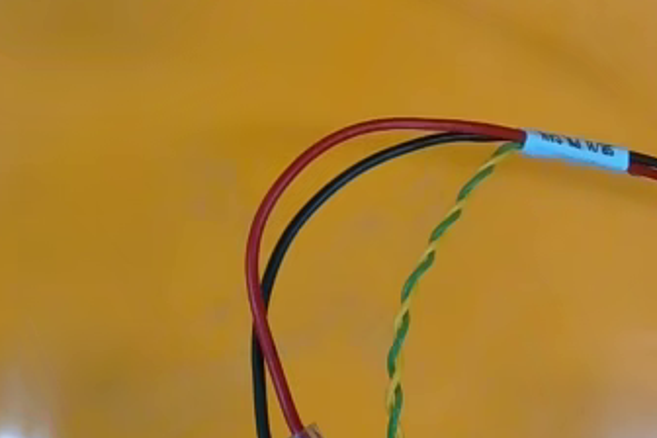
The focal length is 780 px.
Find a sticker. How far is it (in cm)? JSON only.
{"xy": [532, 143], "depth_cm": 17.1}
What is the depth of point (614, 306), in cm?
18.0
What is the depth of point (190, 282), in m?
0.18
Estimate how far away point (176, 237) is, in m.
0.18
